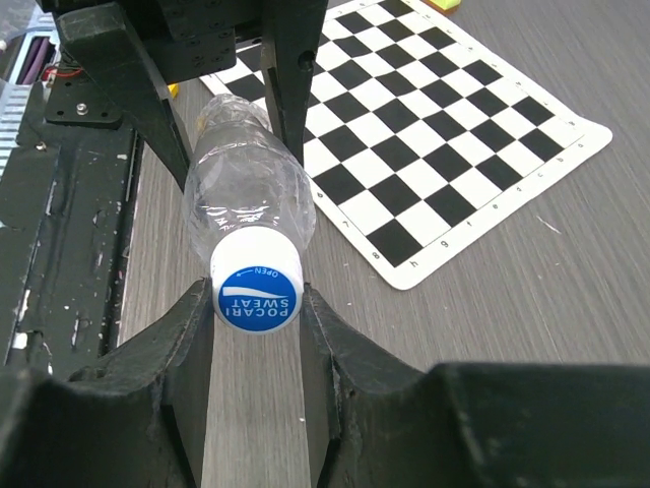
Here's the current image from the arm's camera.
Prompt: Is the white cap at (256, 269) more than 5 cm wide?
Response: No.

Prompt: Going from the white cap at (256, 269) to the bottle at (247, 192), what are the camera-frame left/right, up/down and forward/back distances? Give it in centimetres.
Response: Left 0.4 cm; up 2.8 cm; forward 3.7 cm.

